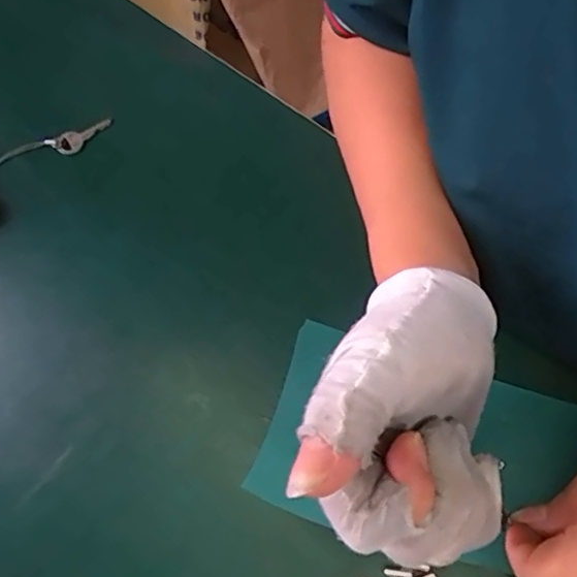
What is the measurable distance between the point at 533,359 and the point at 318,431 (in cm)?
17.3

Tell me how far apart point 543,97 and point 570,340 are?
121mm

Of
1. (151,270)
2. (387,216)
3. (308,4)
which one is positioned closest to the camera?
(387,216)

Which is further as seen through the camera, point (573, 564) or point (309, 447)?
point (573, 564)

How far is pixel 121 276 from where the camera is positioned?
0.383 meters

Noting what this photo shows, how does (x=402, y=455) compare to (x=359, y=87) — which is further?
(x=359, y=87)

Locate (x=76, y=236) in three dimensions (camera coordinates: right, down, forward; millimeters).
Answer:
(-136, -33, 389)

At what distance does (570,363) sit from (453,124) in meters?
0.134

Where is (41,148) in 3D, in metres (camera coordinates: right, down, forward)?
(-0.165, -0.095, 0.408)

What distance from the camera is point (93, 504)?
1.039ft

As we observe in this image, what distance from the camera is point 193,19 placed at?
1081mm

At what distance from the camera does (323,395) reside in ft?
0.613

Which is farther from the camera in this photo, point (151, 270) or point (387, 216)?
point (151, 270)

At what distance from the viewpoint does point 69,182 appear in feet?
1.318

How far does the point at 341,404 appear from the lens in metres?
0.180

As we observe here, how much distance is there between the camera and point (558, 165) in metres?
0.208

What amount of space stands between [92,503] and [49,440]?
4.4 cm

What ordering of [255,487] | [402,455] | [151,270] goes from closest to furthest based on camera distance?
[402,455] → [255,487] → [151,270]

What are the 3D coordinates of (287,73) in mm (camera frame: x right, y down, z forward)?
(1, -380, 1035)

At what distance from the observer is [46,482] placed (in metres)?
0.321

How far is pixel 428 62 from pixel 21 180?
0.280 metres

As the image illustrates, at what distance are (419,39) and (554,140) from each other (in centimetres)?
8.5

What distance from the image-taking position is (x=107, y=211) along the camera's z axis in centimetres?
39.7
